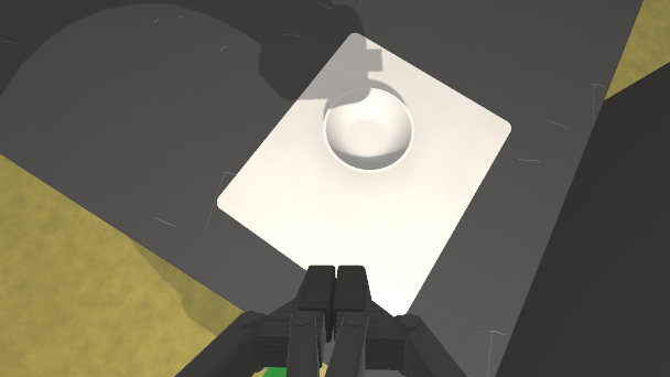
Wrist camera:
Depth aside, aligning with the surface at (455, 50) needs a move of 12.9 cm to the right and 8.2 cm up.
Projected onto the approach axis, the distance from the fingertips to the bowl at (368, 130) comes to 26.8 cm.
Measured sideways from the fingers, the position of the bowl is 1.5 cm to the right.
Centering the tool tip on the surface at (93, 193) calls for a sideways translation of 29.0 cm to the left.
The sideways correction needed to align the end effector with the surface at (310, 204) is 5.0 cm to the left.
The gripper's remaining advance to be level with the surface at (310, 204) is 21.4 cm.
